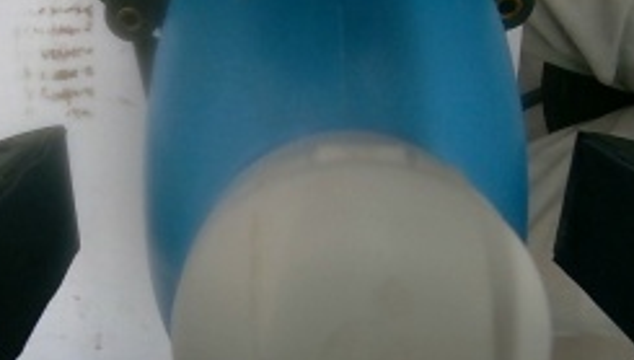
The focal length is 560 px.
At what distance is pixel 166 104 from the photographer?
0.191 feet

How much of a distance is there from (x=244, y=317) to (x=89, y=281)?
305mm

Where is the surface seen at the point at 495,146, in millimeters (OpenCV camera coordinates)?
(17, -3, 57)

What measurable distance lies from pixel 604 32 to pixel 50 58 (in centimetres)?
38.5

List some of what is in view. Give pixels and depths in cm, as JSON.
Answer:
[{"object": "cap", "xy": [358, 301], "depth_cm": 3.7}, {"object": "bottle", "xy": [332, 45], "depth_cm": 5.3}]

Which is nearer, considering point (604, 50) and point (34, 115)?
point (34, 115)

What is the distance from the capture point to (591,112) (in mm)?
521

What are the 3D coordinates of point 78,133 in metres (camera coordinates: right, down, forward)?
(-0.130, -0.025, 0.293)

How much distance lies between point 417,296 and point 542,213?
0.450 m

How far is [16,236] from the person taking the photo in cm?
8.6

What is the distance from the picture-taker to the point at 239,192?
4.2cm

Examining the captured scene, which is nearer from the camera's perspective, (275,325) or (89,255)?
(275,325)

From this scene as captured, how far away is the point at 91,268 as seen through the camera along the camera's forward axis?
31.1cm

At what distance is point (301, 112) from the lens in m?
0.050

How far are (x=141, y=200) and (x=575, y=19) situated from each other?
1.106 ft

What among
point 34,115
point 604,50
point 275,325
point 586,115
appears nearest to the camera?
point 275,325

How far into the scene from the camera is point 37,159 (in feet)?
0.301

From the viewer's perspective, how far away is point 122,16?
85 millimetres
